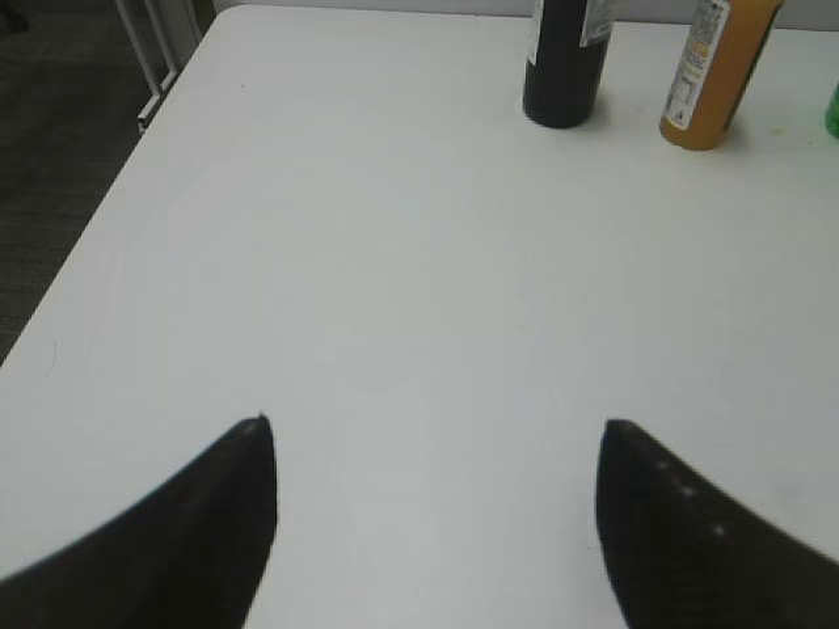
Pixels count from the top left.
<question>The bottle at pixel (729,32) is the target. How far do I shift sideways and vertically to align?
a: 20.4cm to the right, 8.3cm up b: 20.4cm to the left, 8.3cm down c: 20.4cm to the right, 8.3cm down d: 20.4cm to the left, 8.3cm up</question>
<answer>a</answer>
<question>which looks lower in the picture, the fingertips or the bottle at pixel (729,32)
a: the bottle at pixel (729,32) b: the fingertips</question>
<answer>b</answer>
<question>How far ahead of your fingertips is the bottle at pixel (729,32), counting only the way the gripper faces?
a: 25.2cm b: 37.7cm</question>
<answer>b</answer>
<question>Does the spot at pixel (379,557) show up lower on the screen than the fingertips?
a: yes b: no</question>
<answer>a</answer>
